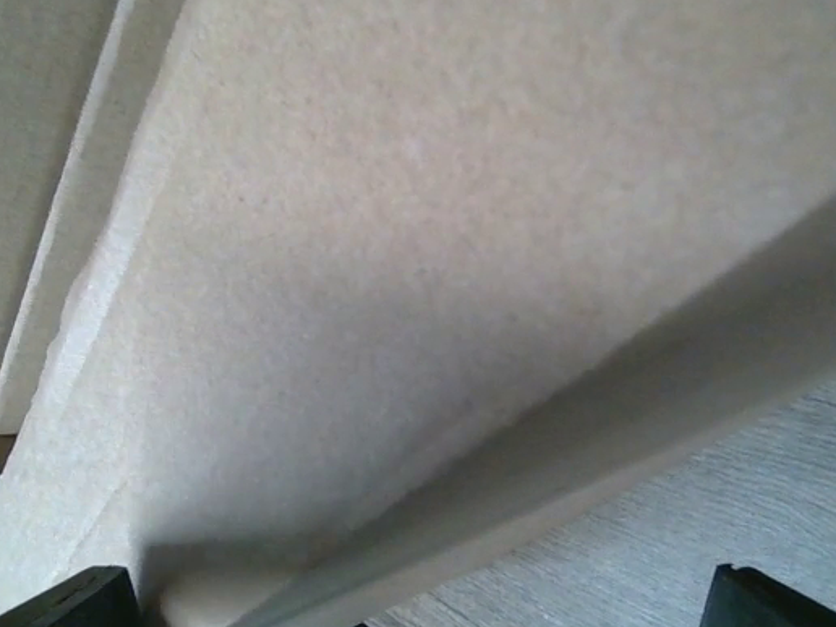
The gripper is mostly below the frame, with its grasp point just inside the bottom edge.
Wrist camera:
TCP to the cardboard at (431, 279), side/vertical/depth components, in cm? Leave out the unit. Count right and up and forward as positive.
[0.1, 5.2, -0.6]
